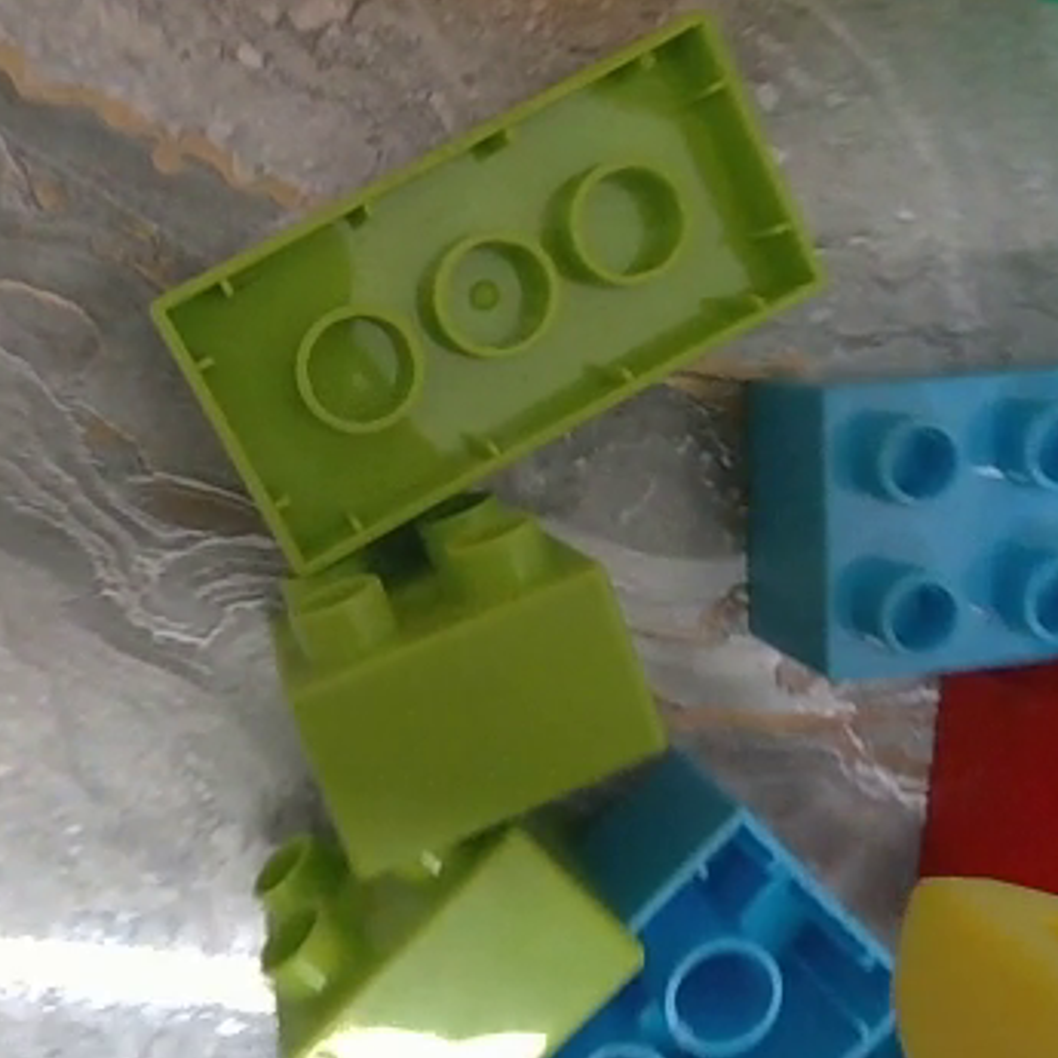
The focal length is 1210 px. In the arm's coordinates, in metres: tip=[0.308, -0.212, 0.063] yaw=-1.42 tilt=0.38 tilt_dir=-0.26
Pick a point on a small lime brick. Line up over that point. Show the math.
Small lime brick: at (449, 1001)
Spot straight below the gripper: (352, 860)
Offset right in the image ≈ 0.009 m
Offset up in the image ≈ -0.015 m
Image right, in the arm's axes = (cos(yaw), sin(yaw)) = (cos(-1.42), sin(-1.42)) = (0.150, -0.989)
Image up, in the arm's axes = (-sin(yaw), cos(yaw)) = (0.989, 0.150)
Move = offset right * image right + offset up * image up = 0.009 * (0.150, -0.989) + (-0.015) * (0.989, 0.150) = (-0.013, -0.011) m
New position = tip + move = (0.308, -0.212) + (-0.013, -0.011) = (0.295, -0.223) m
Length of the move = sqrt((-0.013)^2 + (-0.011)^2) = 0.017 m
Already lined up (within 0.02 m)? 0.017 < 0.02, so yes
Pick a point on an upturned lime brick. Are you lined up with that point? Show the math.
Upturned lime brick: at (489, 295)
Spot straight below the gripper: (352, 860)
Offset right in the image ≈ 0.017 m
Offset up in the image ≈ 0.052 m
Image right, in the arm's axes = (cos(yaw), sin(yaw)) = (cos(-1.42), sin(-1.42)) = (0.150, -0.989)
Image up, in the arm's axes = (-sin(yaw), cos(yaw)) = (0.989, 0.150)
Move = offset right * image right + offset up * image up = 0.017 * (0.150, -0.989) + 0.052 * (0.989, 0.150) = (0.054, -0.009) m
New position = tip + move = (0.308, -0.212) + (0.054, -0.009) = (0.362, -0.221) m
Length of the move = sqrt(0.054^2 + (-0.009)^2) = 0.055 m
Lined up (within 0.02 m)? 0.055 >= 0.02, so no
